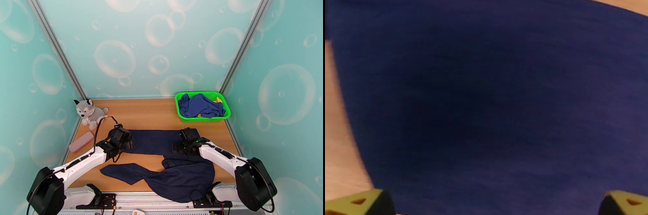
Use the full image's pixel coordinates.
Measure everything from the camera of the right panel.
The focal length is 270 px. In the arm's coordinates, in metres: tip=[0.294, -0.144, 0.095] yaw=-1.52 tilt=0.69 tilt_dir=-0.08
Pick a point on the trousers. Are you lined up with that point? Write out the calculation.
Trousers: pixel (529, 105)
Going straight down, the gripper lands at: (488, 175)
Gap right in the picture ≈ 0.027 m
Gap up in the picture ≈ 0.048 m
Picture right, in the arm's axes = (cos(yaw), sin(yaw)) = (cos(-1.52), sin(-1.52)) = (0.051, -0.999)
Picture up, in the arm's axes = (-sin(yaw), cos(yaw)) = (0.999, 0.051)
Move = gap right × picture right + gap up × picture up = 0.027 × (0.051, -0.999) + 0.048 × (0.999, 0.051) = (0.049, -0.025) m
Goal = tip + move = (0.294, -0.144) + (0.049, -0.025) = (0.343, -0.169) m
Distance to move = √(0.049² + (-0.025)²) = 0.055 m
Lined up (within 0.02 m)? 0.055 ≥ 0.02, so no
